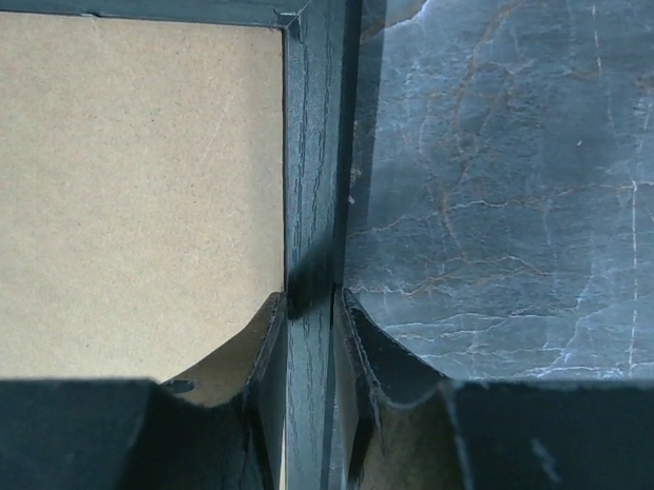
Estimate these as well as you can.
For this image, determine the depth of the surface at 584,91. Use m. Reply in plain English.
The surface at 584,91 sits 0.112 meters from the camera.
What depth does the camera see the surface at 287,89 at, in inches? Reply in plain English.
From the lens, the surface at 287,89 is about 5.2 inches away.
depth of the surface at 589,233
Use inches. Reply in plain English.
The camera sees the surface at 589,233 at a depth of 5.0 inches.
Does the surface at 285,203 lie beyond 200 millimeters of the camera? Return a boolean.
false
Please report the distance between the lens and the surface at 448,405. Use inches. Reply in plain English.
The distance from the camera to the surface at 448,405 is 1.4 inches.
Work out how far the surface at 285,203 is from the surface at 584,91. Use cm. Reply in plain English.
The 3D distance between the surface at 285,203 and the surface at 584,91 comes to 8.8 centimeters.
